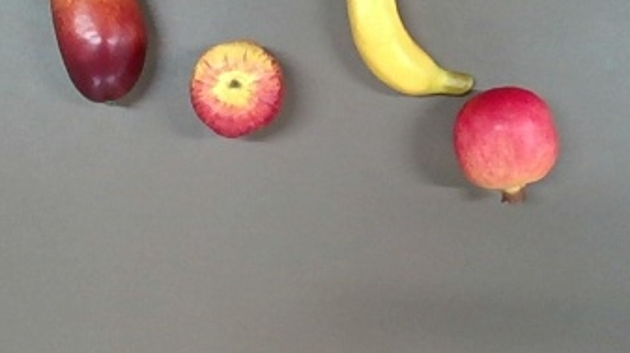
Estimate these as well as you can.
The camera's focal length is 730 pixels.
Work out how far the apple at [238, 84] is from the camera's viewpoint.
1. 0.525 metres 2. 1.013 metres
1.
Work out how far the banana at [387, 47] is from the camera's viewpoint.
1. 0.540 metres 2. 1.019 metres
1.
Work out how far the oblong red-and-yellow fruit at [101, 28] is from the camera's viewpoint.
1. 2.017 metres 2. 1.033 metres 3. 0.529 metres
3.
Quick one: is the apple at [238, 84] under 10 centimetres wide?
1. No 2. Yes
2.
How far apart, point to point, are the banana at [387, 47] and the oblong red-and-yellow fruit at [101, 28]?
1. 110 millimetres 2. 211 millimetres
2.
